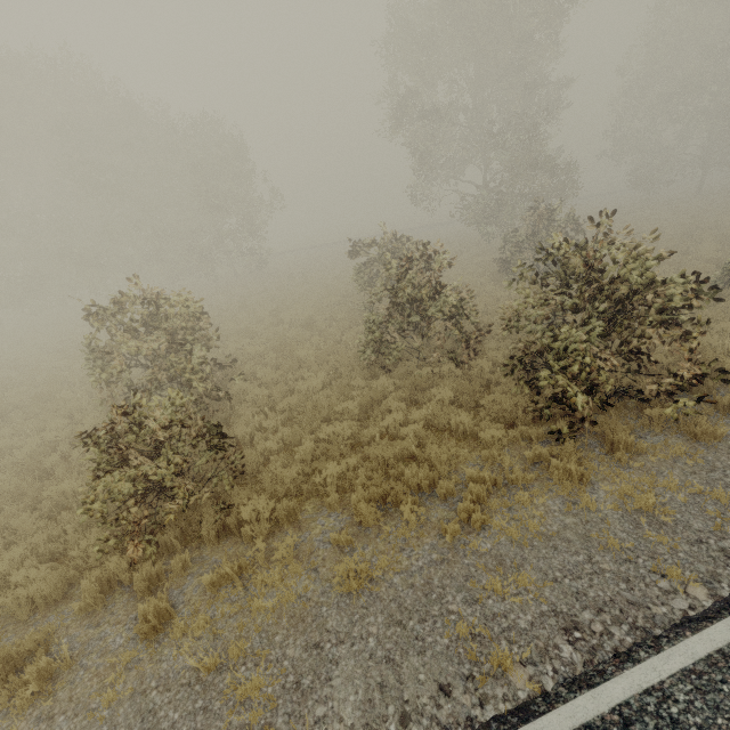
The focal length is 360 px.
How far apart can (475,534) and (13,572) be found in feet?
23.5

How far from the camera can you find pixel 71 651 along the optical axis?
15.4ft

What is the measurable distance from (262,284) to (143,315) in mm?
19312

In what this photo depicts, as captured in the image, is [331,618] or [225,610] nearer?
[331,618]

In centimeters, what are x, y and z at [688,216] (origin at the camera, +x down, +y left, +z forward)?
(-1021, -2218, 2503)

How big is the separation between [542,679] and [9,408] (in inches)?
639

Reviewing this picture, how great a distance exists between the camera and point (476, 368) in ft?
30.9

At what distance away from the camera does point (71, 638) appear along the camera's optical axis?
4867 millimetres

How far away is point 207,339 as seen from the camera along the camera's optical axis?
984 centimetres

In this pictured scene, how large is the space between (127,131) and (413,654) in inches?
1335

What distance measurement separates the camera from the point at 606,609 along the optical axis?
4160 mm

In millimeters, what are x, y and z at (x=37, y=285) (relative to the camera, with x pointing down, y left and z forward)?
(-5538, 22910, 25500)

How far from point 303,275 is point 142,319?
18.6 meters

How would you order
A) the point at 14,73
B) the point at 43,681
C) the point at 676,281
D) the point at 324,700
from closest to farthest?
the point at 324,700
the point at 43,681
the point at 676,281
the point at 14,73

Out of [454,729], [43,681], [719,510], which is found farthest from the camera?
[719,510]

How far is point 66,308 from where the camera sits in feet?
99.6

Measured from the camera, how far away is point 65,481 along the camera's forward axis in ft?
25.8

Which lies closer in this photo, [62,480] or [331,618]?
[331,618]

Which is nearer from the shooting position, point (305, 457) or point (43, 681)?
point (43, 681)

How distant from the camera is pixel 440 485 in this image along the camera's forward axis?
6094 mm

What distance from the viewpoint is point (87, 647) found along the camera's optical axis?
4.72 meters

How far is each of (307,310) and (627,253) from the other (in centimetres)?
1302

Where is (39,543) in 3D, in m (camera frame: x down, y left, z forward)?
(3.13, 5.72, 6.41)
